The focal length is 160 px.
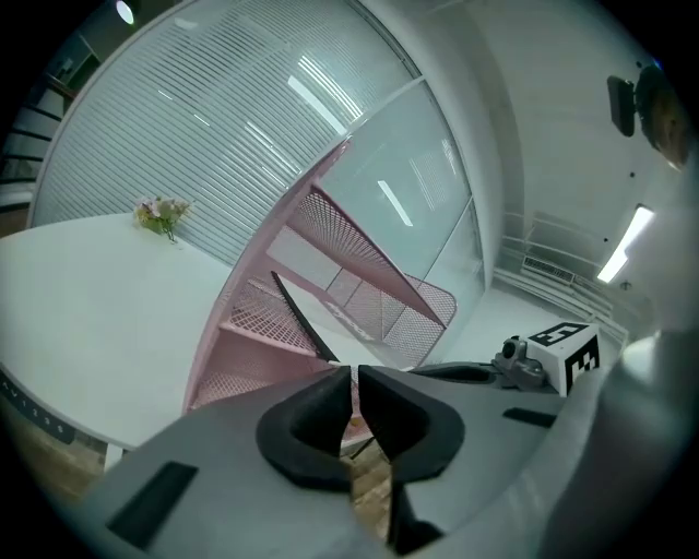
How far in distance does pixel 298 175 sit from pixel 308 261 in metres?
0.364

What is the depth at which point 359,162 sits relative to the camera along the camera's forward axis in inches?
26.28

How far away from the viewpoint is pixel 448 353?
8.238ft

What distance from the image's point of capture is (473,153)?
3.481ft

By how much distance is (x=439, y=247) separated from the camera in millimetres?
1230

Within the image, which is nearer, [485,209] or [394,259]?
[394,259]

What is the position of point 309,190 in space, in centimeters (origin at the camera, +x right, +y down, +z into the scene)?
(-2.0, -4.4, 7.3)

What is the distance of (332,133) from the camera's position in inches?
22.06

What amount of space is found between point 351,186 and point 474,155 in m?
1.399

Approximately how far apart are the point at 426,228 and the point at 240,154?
44.09 inches

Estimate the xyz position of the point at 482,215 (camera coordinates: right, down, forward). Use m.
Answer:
(1.454, -0.727, 1.477)

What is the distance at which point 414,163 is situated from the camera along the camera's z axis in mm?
821

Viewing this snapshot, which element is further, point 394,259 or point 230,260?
point 394,259

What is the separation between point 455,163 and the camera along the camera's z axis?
3.323 feet

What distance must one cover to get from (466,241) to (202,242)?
2041 millimetres

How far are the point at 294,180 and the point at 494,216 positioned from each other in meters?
2.458

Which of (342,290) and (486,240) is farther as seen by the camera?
(486,240)

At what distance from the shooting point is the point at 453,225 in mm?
1251

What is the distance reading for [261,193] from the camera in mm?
529

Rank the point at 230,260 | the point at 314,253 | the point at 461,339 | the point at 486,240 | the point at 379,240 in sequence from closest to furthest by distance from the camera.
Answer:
1. the point at 230,260
2. the point at 314,253
3. the point at 379,240
4. the point at 486,240
5. the point at 461,339

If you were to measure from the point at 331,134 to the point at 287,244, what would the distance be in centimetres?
50.7

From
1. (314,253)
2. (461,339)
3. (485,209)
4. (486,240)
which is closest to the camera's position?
(314,253)

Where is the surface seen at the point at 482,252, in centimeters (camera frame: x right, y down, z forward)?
(170.5, -36.7, 180.2)
